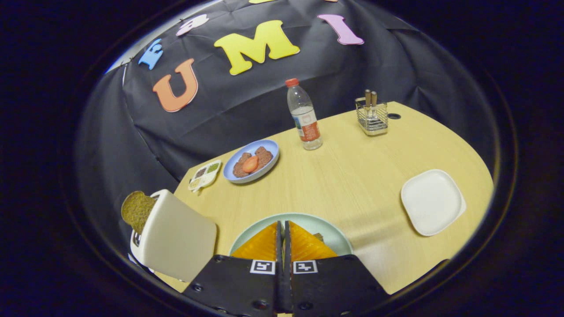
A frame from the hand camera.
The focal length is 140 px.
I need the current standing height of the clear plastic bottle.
Roughly 23.1 centimetres.

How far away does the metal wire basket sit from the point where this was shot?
Roughly 36.3 centimetres.

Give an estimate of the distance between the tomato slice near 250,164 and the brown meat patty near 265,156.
Roughly 5.7 centimetres.

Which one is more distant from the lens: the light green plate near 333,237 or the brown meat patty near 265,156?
The brown meat patty.

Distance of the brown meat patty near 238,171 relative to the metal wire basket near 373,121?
Roughly 46.6 centimetres.

